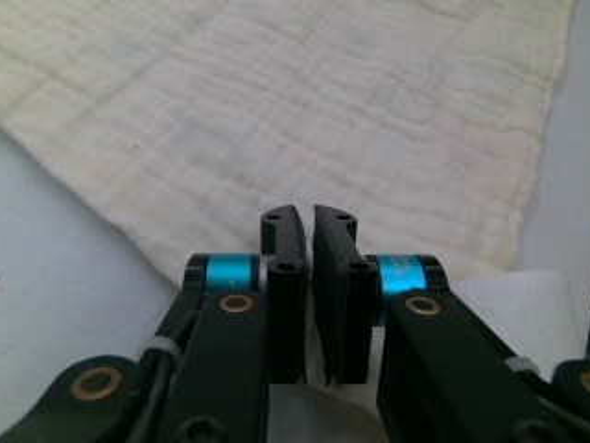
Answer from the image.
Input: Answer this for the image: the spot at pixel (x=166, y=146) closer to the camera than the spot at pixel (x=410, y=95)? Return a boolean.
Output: true
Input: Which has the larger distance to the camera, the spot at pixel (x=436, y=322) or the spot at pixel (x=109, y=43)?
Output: the spot at pixel (x=109, y=43)
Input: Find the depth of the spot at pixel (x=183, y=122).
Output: about 0.14 m
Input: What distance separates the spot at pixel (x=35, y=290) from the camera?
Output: about 0.10 m
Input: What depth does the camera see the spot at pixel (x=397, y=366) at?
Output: about 0.07 m
